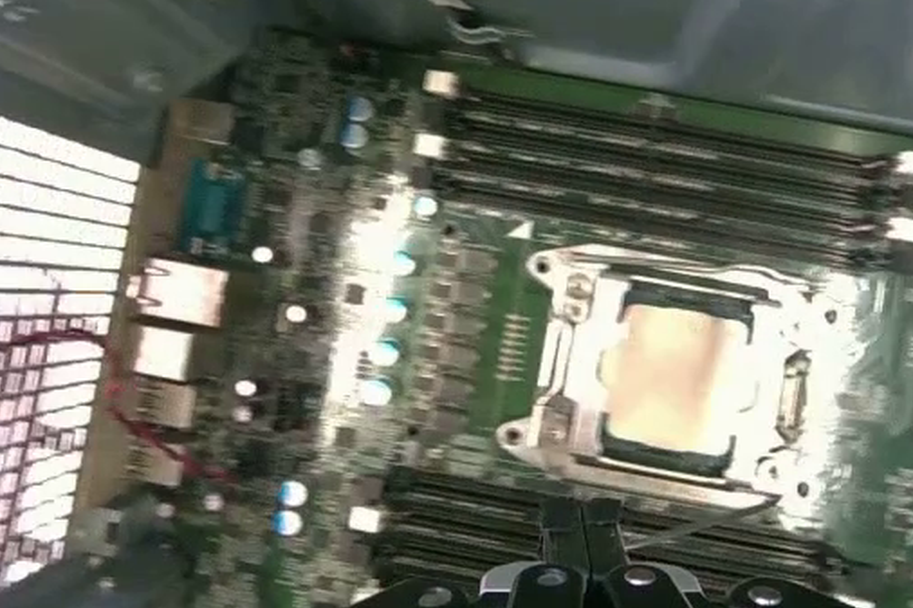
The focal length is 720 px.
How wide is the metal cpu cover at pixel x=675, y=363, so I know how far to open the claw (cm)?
Just about 8.3 cm.
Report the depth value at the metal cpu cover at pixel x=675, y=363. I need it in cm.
Depth: 22.3 cm.
